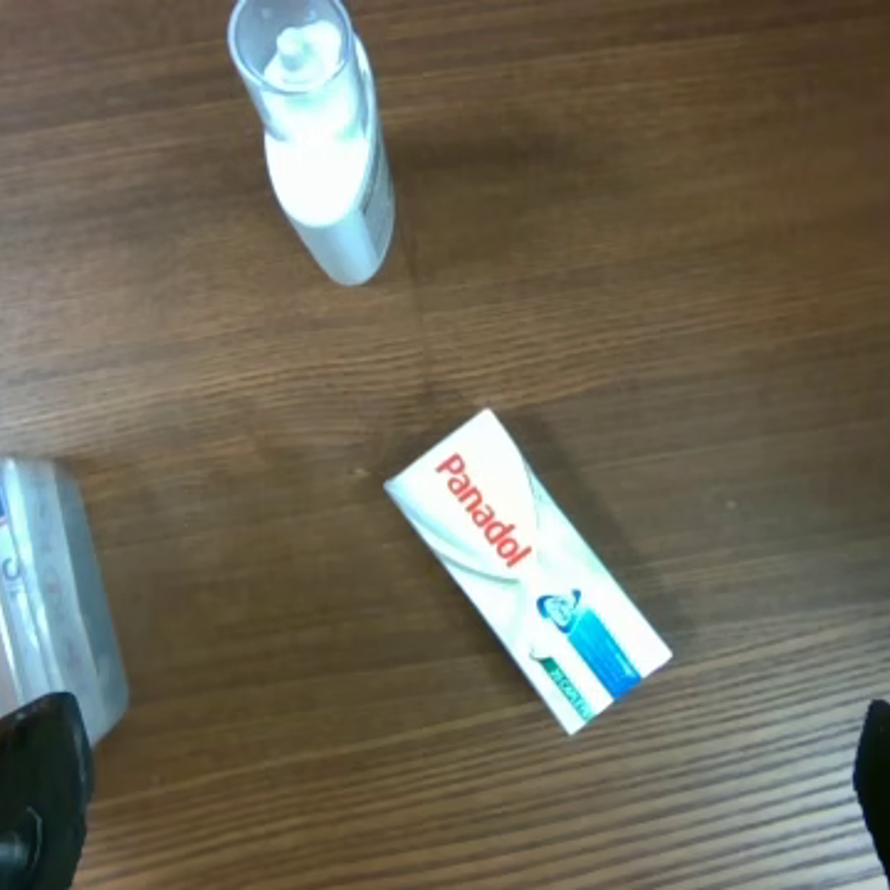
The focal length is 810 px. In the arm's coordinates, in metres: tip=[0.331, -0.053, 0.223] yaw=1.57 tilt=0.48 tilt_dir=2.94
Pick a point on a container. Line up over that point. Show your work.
Container: at (11, 547)
Spot straight below the gripper: (441, 557)
Gap right in the image ≈ -0.145 m
Gap up in the image ≈ 0.006 m
Image right, in the arm's axes = (cos(yaw), sin(yaw)) = (cos(1.57), sin(1.57)) = (0.001, 1.000)
Image up, in the arm's axes = (-sin(yaw), cos(yaw)) = (-1.000, 0.001)
Move = gap right * image right + gap up * image up = -0.145 * (0.001, 1.000) + 0.006 * (-1.000, 0.001) = (-0.006, -0.145) m
New position = tip + move = (0.331, -0.053) + (-0.006, -0.145) = (0.325, -0.198) m
Length of the move = sqrt((-0.006)^2 + (-0.145)^2) = 0.145 m
Lined up before moving (within 0.02 m)? 0.145 >= 0.02, so no
